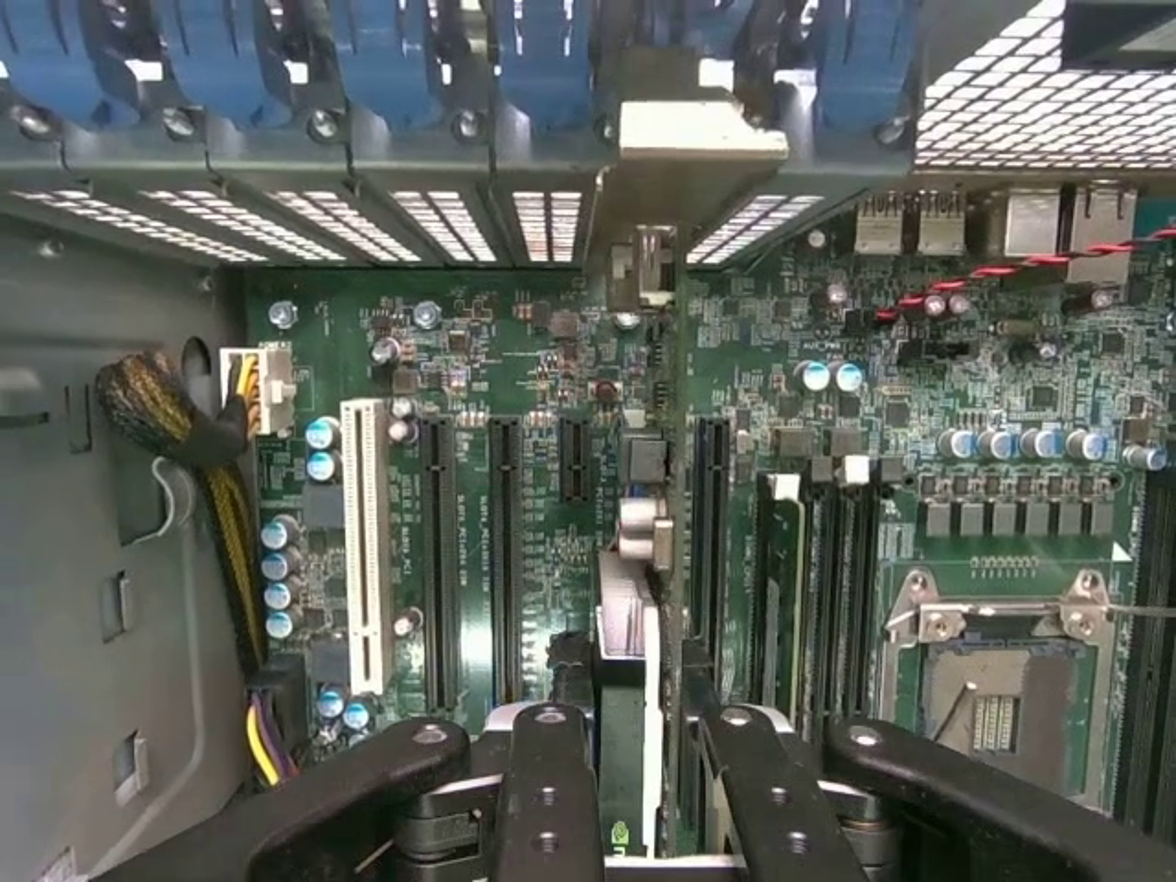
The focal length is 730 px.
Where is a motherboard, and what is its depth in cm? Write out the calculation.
Position in the image: (915, 476)
Endpoints: (257, 467), (1139, 522)
Apparent size = √((1139 - 257)² + (522 - 467)²) = 884 px
True size ≈ 27.5 cm
Distance = focal length · true size / apparent size = 730 · 27.5 / 884 = 22.7 cm
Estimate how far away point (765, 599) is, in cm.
22.4
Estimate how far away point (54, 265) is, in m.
0.139
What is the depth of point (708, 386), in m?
0.217
